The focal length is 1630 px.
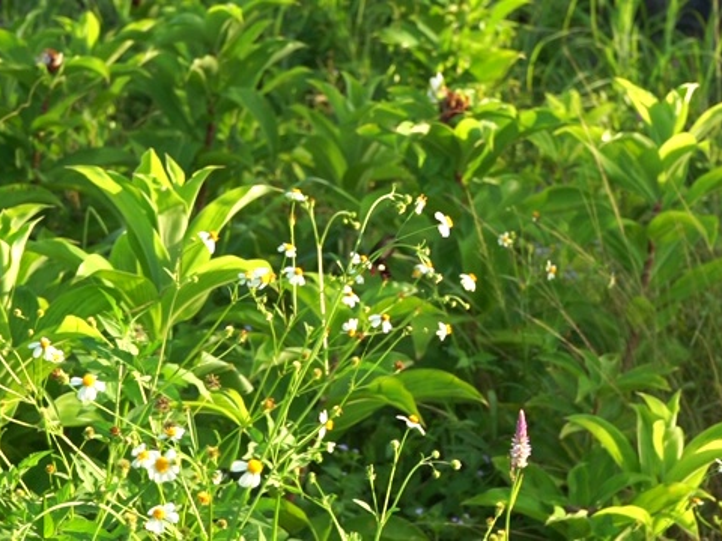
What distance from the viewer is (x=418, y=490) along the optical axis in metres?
3.39

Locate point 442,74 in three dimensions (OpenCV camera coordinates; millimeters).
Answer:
(223, -535, 4433)

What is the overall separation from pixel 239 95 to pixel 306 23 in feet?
6.70

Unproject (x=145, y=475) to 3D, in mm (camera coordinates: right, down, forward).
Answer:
(-315, 299, 2367)

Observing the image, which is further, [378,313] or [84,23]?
[84,23]

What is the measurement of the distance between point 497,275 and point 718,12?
9.60ft

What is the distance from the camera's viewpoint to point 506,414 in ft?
11.4

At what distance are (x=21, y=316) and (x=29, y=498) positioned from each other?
32 cm

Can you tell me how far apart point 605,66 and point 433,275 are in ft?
10.5

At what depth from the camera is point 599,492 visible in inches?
114

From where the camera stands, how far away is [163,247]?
2732 mm

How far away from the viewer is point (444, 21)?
14.5 ft

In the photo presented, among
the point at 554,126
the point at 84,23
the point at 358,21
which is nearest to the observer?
the point at 554,126

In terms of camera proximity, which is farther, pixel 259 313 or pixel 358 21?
pixel 358 21

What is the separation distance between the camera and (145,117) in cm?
506

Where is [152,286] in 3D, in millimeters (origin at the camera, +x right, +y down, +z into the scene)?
(-343, 26, 2675)

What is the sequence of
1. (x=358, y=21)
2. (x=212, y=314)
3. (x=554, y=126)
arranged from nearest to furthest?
1. (x=212, y=314)
2. (x=554, y=126)
3. (x=358, y=21)

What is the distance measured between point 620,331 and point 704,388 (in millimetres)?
263

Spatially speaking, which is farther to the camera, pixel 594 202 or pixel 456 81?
pixel 456 81

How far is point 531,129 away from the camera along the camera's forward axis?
347 cm

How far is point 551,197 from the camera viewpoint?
3571mm

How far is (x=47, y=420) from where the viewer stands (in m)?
2.29

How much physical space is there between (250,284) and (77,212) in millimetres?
1797
